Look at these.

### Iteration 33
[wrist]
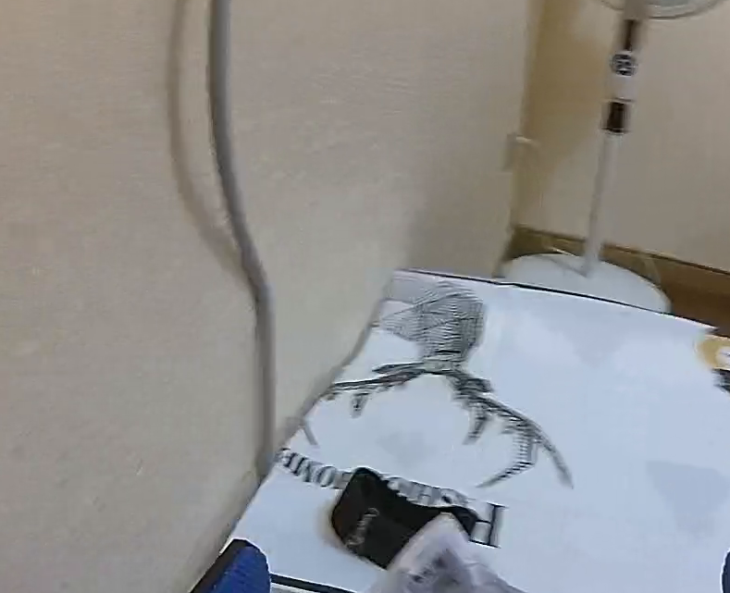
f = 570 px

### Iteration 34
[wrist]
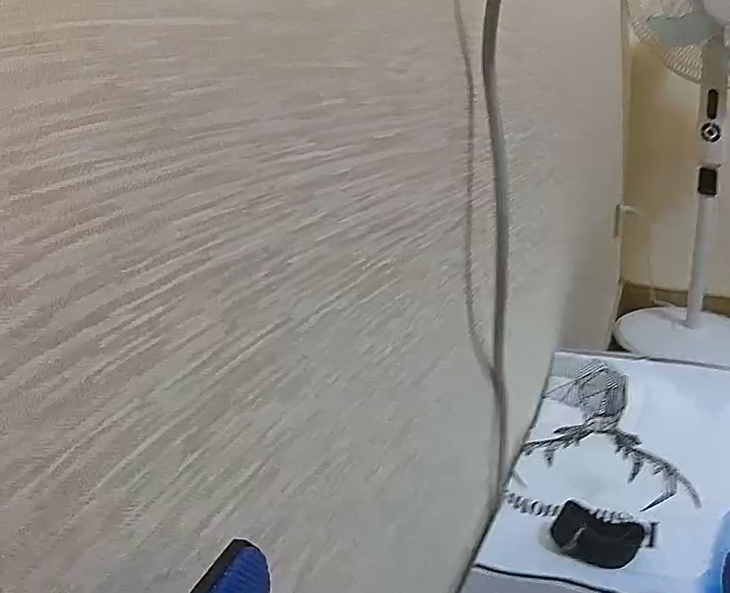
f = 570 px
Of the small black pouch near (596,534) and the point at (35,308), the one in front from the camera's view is the point at (35,308).
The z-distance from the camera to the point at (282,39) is 14.9 cm.
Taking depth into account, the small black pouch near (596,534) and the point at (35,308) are 35.1 cm apart.
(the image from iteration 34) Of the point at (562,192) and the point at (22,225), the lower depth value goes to the point at (22,225).
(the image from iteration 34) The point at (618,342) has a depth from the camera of 127.7 cm.
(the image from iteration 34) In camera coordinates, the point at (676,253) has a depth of 140.7 cm.
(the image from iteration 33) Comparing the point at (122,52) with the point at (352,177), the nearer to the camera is the point at (122,52).
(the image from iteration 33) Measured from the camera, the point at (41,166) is 13.6 cm away.
